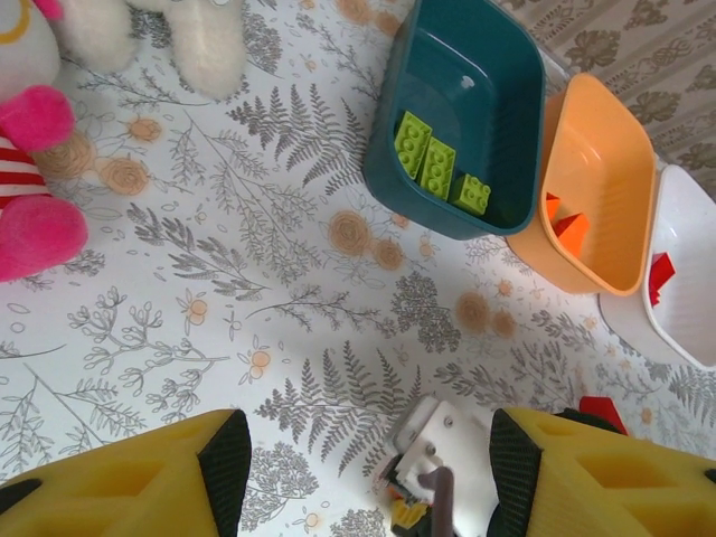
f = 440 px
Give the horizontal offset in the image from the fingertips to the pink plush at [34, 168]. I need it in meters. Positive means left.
0.186
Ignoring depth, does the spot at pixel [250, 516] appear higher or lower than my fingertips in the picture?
lower
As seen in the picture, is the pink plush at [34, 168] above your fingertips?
yes
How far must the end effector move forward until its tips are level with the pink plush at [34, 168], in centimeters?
17.1
